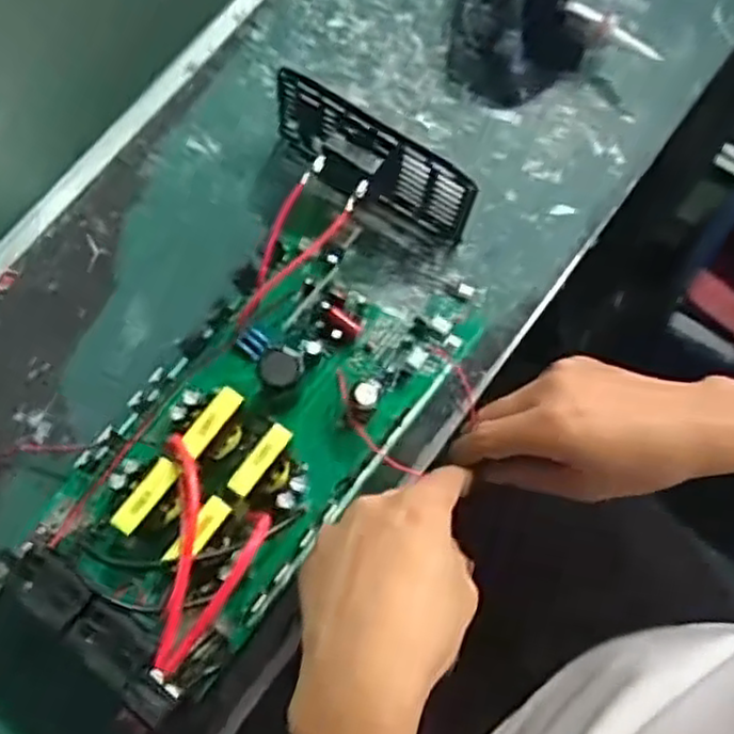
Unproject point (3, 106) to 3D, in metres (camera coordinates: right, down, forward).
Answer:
(-0.679, -0.487, 1.439)

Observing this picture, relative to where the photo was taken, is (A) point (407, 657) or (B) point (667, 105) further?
(B) point (667, 105)

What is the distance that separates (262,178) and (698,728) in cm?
38.2

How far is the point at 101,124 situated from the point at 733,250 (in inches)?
47.36

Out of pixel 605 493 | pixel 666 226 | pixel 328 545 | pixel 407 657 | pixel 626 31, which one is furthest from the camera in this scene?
pixel 666 226

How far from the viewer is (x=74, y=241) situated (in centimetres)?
47.3

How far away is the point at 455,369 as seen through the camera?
0.453 meters

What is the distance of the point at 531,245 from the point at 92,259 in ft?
0.883

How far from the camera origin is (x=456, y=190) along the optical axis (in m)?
0.436

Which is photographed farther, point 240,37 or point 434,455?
point 240,37

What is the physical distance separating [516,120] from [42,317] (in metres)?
0.322

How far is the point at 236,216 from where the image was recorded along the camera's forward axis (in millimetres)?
480

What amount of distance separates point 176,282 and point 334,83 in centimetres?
16.9

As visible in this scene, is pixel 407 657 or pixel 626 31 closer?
pixel 407 657

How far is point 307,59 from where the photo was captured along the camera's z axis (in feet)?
1.693

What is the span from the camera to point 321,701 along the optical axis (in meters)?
0.311

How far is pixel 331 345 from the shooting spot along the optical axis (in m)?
0.447

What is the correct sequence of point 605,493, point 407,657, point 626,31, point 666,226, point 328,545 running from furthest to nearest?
point 666,226
point 626,31
point 605,493
point 328,545
point 407,657

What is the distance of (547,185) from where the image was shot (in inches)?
19.40

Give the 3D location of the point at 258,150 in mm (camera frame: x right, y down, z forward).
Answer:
(-69, -137, 495)

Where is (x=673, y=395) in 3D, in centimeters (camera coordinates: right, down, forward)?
(16.4, 1.5, 42.4)

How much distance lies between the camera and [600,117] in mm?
503

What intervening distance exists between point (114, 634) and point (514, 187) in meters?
0.342
